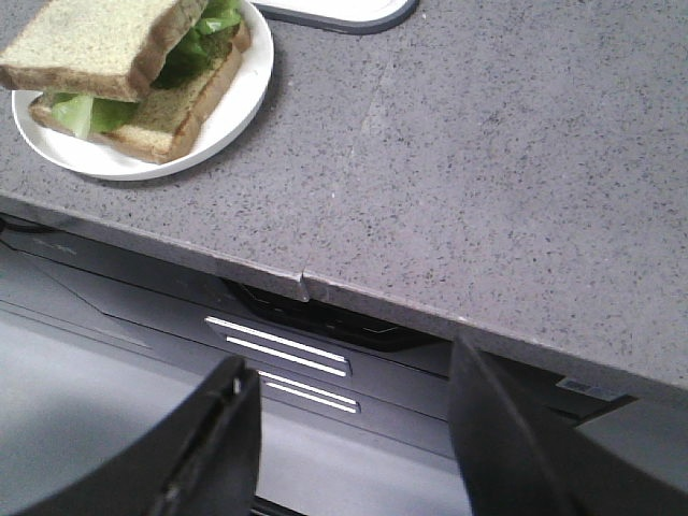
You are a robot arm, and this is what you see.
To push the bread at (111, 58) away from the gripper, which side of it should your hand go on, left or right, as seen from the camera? right
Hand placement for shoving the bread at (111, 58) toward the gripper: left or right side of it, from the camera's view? left
